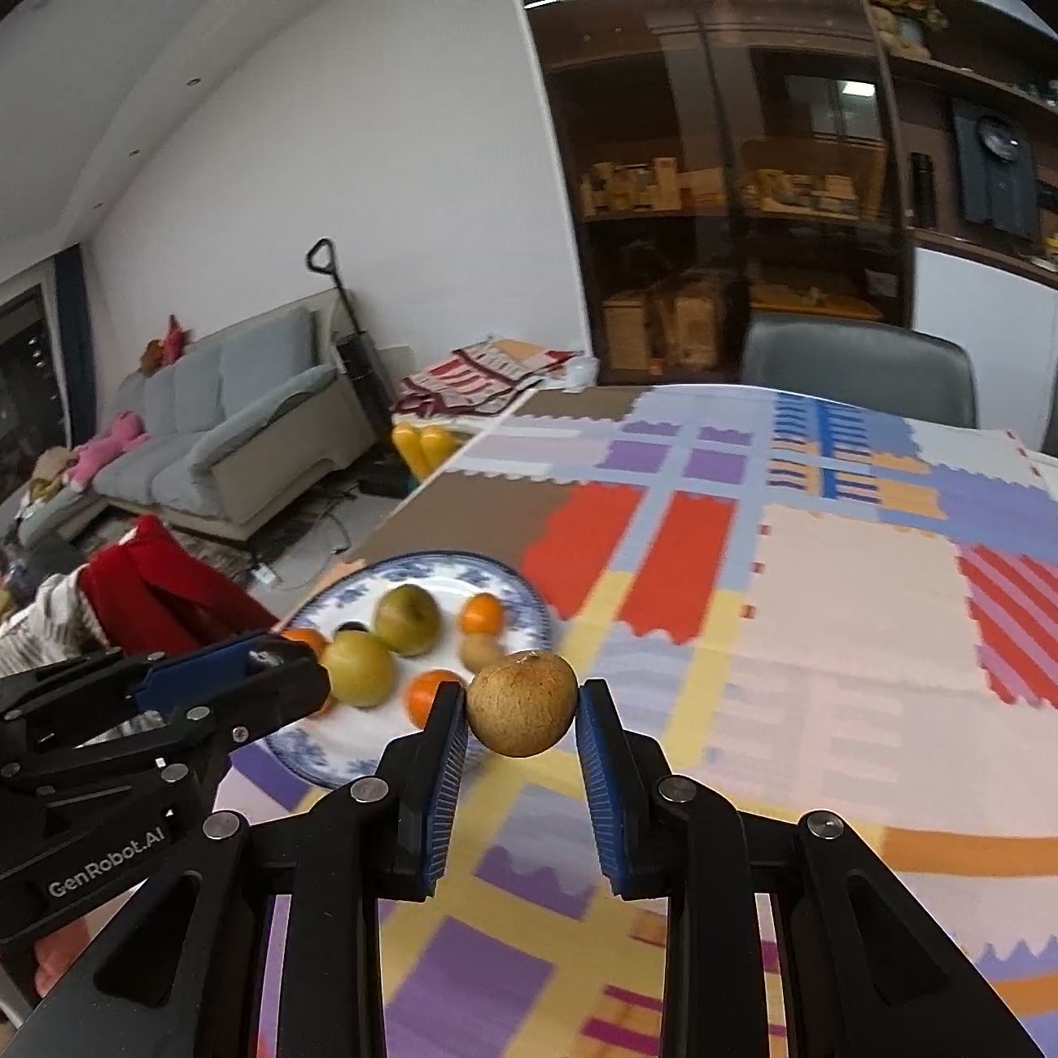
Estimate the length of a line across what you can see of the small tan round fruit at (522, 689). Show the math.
Physical size: about 2.5 cm
Edges: (522, 651), (522, 756)
Size in pixels = 756 - 651 = 105 px
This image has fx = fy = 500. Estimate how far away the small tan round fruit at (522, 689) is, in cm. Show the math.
Distance = focal length * physical size / size in pixels = 500 * 2.5 / 105 = 11.9 cm
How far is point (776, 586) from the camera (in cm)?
33.4
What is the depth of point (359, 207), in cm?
155.2
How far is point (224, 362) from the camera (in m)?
2.150
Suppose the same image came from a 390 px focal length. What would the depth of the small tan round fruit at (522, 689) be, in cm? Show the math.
Distance = focal length * physical size / size in pixels = 390 * 2.5 / 105 = 9.3 cm
